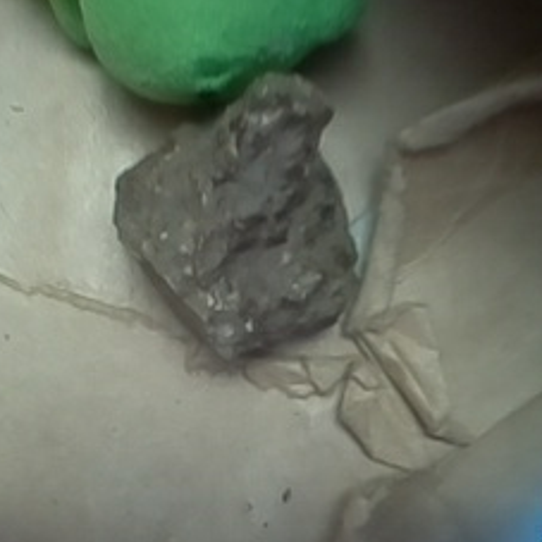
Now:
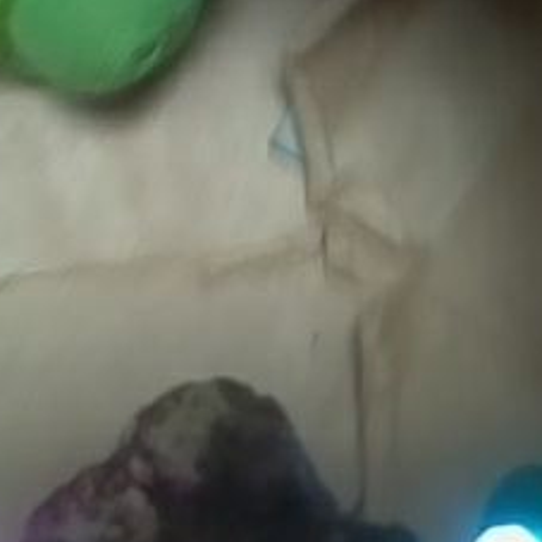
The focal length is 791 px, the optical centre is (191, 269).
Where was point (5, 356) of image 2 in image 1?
out of view
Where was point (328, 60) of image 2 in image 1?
[436, 174]
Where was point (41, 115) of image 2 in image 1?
[87, 103]
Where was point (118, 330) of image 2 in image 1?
[60, 379]
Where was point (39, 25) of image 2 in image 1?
out of view
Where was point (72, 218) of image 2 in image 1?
[68, 229]
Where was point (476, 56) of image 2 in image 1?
out of view
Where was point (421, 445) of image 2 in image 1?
out of view
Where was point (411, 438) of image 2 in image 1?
out of view
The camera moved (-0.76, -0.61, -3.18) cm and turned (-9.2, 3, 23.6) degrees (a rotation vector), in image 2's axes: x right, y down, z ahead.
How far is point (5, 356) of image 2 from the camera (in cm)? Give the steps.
Match in image 1: out of view, so can't triangulate
Depth by eye ≈ 15.2 cm
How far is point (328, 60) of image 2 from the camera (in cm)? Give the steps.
Match in image 1: (436, 174)
Lens distortion: small
Without the rotation = (436, 174) rotated by (9.2, -3, -23.6) degrees = (316, -39)
Parallax in y = -39 - 60 = -99 px
Pixels from centre = -39 - 269 = -308 px
Depth = (focal length · move down - pixels from centre · move ahead) / parallax = (791 · (-0.61) - (-308) · (-3.18)) / (-99) = (-482.51 - 979.44) / (-99) = -1461.95 / (-99) = 14.8 cm
